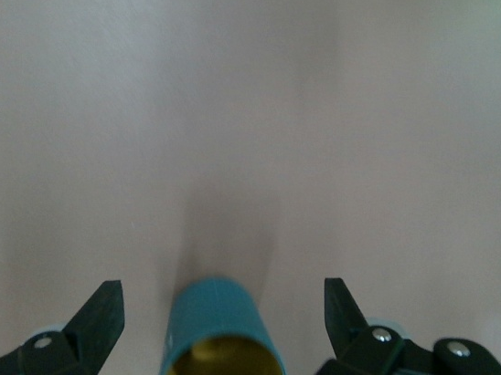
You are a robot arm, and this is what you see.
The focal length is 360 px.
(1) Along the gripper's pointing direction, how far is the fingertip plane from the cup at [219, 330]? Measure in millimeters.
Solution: 50
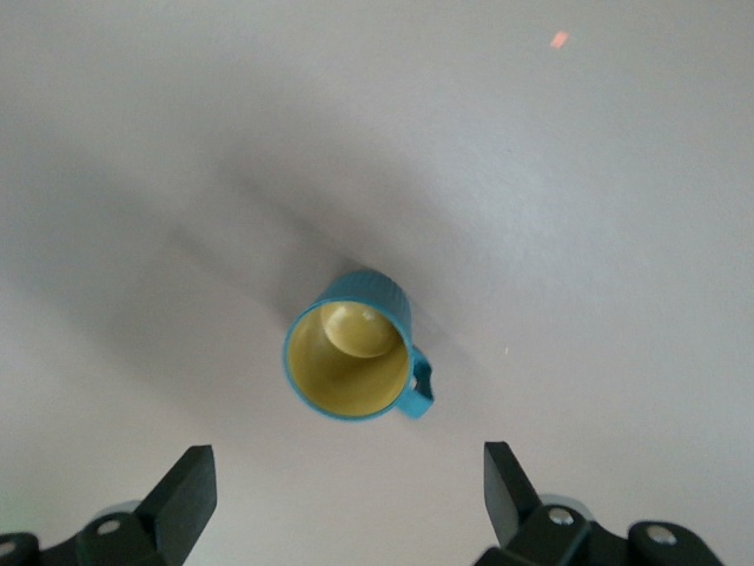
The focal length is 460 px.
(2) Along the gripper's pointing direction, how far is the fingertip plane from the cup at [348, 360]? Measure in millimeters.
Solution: 192
